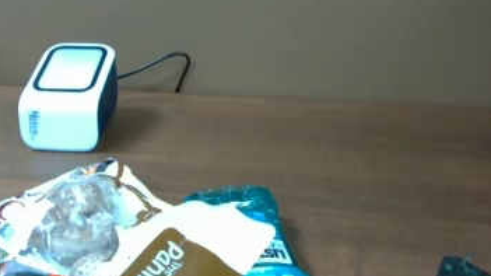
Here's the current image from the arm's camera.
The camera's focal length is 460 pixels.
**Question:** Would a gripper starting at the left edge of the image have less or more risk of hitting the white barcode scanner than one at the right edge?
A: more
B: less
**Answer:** A: more

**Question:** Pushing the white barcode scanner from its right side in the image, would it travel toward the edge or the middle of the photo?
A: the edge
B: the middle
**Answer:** A: the edge

